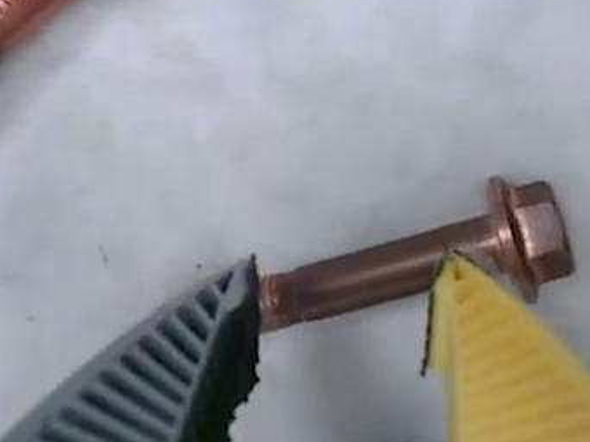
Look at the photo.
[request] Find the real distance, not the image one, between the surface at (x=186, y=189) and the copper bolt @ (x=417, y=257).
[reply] about 3.8 cm
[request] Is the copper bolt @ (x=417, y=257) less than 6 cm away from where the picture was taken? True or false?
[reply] false
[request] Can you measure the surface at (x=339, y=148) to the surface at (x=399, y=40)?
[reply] about 1.9 cm
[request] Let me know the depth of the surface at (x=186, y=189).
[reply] about 12.6 cm
